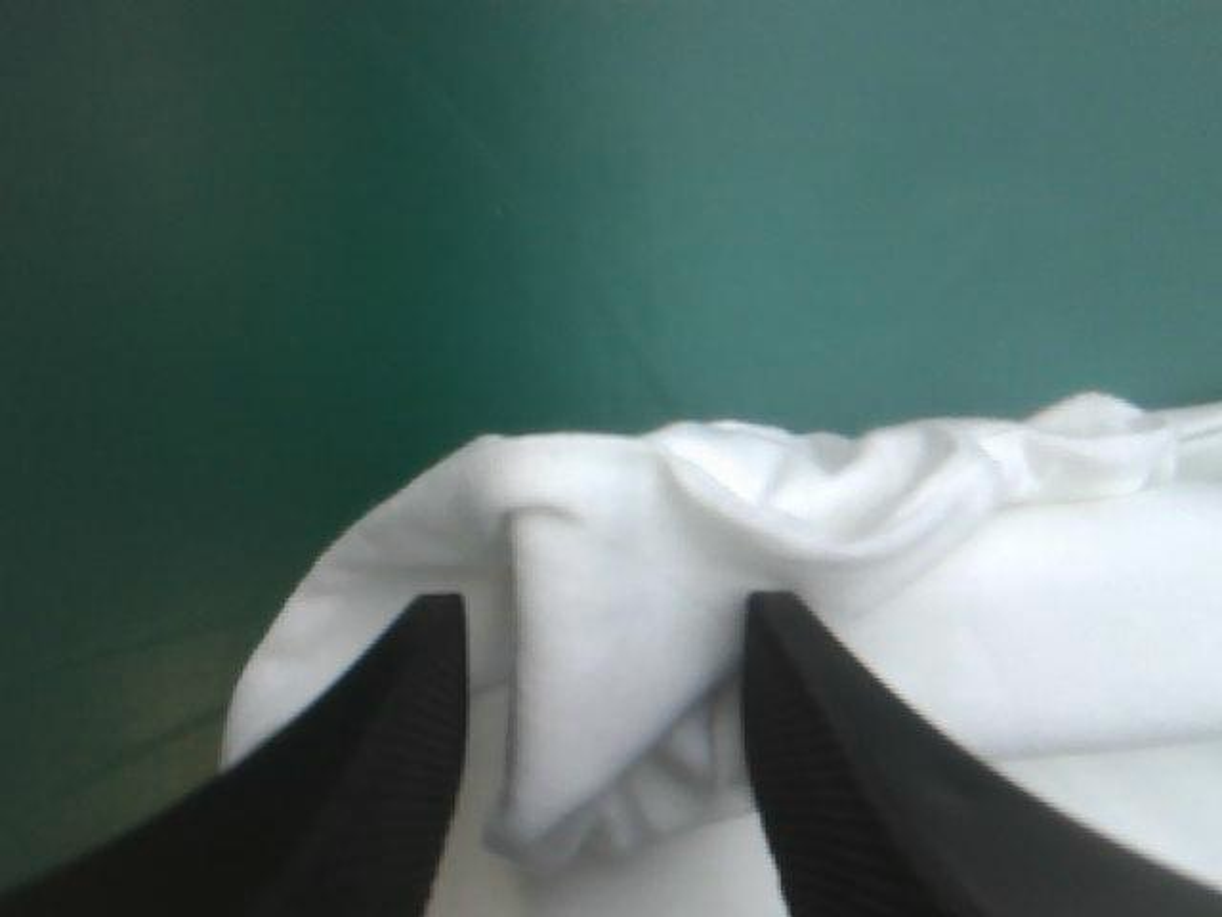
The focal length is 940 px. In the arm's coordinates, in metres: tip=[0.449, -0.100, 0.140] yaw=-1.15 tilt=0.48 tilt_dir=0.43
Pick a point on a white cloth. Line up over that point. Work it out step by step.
White cloth: at (1020, 572)
Going straight down, the gripper lands at: (615, 653)
Error right in the image ≈ 0.061 m
Error up in the image ≈ 0.009 m
Image right, in the arm's axes = (cos(yaw), sin(yaw)) = (cos(-1.15), sin(-1.15)) = (0.408, -0.913)
Image up, in the arm's axes = (-sin(yaw), cos(yaw)) = (0.913, 0.408)
Move = error right × image right + error up × image up = 0.061 × (0.408, -0.913) + 0.009 × (0.913, 0.408) = (0.033, -0.052) m
New position = tip + move = (0.449, -0.100) + (0.033, -0.052) = (0.482, -0.152) m
Distance to move = √(0.033² + (-0.052)²) = 0.062 m
Already lined up (within 0.02 m)? 0.062 ≥ 0.02, so no
